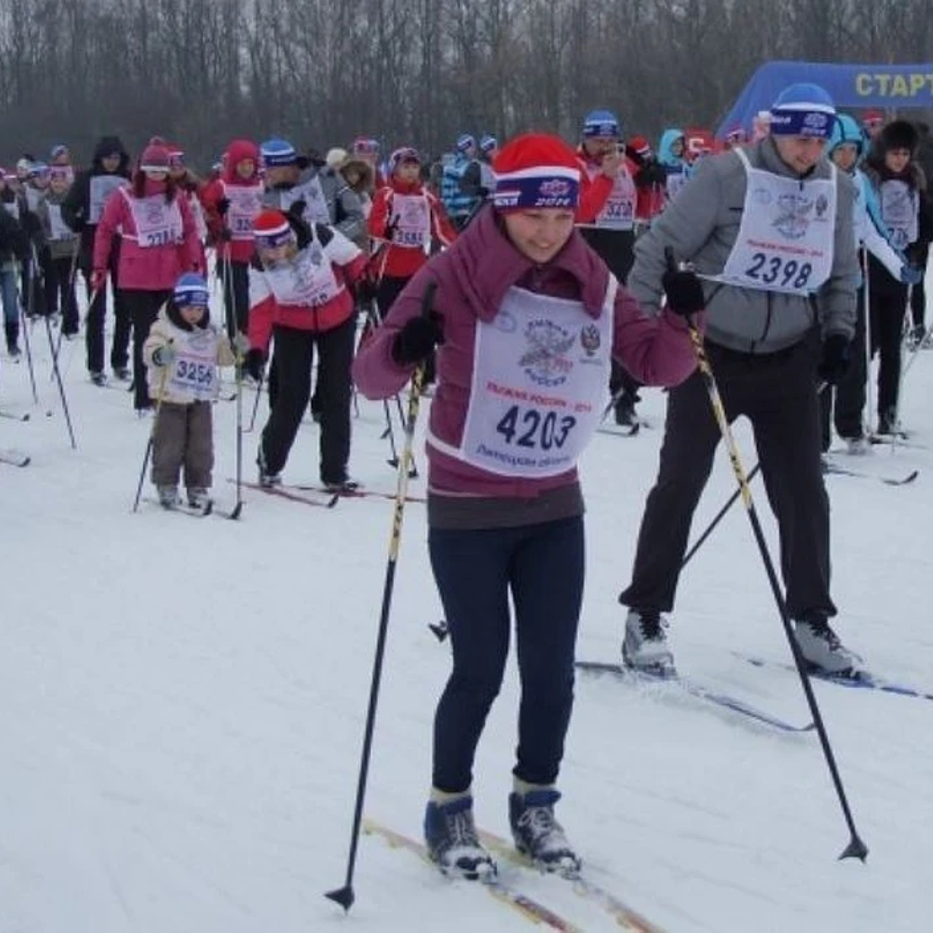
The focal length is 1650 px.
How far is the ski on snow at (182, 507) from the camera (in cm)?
961.7
